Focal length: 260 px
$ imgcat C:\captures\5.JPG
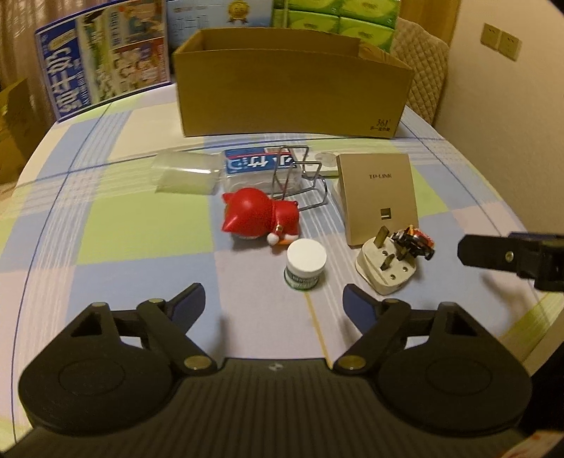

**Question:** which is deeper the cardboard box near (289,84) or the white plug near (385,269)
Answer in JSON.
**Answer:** {"value": "cardboard box"}

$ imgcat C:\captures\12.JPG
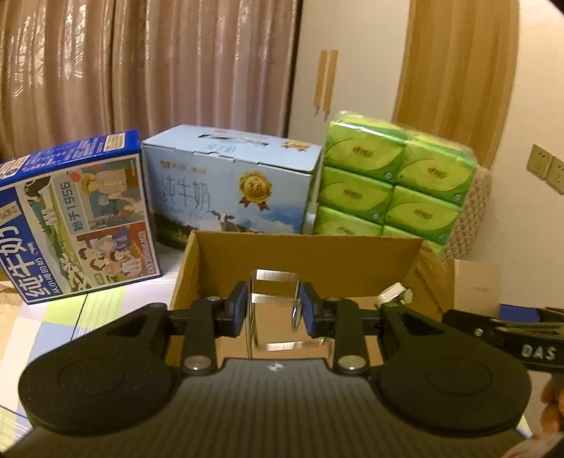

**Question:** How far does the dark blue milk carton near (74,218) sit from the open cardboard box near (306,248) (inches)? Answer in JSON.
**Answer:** {"value_in": 12.4}

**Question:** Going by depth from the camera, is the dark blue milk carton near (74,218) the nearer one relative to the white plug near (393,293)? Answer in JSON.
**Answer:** {"value": true}

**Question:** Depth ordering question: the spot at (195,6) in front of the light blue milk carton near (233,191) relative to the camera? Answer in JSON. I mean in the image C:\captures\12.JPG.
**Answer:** {"value": false}

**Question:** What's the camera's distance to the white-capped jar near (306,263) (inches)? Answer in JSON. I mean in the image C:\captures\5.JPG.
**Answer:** {"value_in": 7.5}

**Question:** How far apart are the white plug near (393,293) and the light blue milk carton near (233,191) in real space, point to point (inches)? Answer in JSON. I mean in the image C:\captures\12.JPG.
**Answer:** {"value_in": 11.2}

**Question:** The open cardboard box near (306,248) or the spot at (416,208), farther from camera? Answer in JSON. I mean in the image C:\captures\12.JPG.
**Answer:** {"value": "spot at (416,208)"}

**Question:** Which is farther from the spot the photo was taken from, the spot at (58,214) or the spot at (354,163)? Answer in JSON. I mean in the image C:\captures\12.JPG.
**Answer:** {"value": "spot at (354,163)"}

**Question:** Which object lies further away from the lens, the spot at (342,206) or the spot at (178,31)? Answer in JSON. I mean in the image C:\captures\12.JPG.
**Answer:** {"value": "spot at (178,31)"}

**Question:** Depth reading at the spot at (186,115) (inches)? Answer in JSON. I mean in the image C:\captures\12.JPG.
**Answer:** {"value_in": 44.9}

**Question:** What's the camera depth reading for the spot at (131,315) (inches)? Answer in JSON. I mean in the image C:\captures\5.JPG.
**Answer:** {"value_in": 3.4}

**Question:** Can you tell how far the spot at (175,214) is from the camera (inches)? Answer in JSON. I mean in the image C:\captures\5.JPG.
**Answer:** {"value_in": 10.0}

